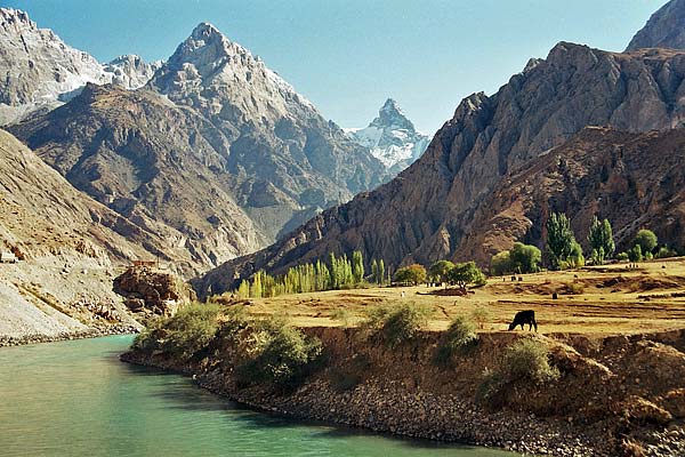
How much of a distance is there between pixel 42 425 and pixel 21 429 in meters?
1.48

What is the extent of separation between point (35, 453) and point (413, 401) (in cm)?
2429

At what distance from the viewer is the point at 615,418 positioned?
1398 inches

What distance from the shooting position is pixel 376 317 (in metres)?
52.1

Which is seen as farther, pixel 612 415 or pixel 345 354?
pixel 345 354

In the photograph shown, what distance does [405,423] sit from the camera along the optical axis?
42438mm

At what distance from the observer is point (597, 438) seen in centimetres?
3497

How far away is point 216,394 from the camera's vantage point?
192 feet

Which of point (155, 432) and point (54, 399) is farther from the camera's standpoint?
point (54, 399)

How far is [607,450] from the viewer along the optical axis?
33.8 m

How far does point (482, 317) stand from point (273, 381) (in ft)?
57.9

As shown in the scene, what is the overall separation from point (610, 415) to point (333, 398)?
2008 cm

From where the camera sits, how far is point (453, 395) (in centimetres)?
4256

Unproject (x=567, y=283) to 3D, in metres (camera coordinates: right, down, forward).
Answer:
(27.97, 6.87, 79.19)

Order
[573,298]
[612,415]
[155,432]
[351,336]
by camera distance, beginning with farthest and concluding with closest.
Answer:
[573,298] > [351,336] > [155,432] > [612,415]

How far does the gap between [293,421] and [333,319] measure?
19761mm

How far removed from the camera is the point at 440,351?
4606 centimetres

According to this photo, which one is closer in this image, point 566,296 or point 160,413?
point 160,413

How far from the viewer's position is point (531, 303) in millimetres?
67125

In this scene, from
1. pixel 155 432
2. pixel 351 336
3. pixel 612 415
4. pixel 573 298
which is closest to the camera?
pixel 612 415

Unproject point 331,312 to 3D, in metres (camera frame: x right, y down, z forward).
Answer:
(-1.27, 9.84, 74.88)

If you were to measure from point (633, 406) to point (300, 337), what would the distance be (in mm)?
27432

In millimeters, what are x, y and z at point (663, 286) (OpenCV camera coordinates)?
(35803, 6423, 71125)
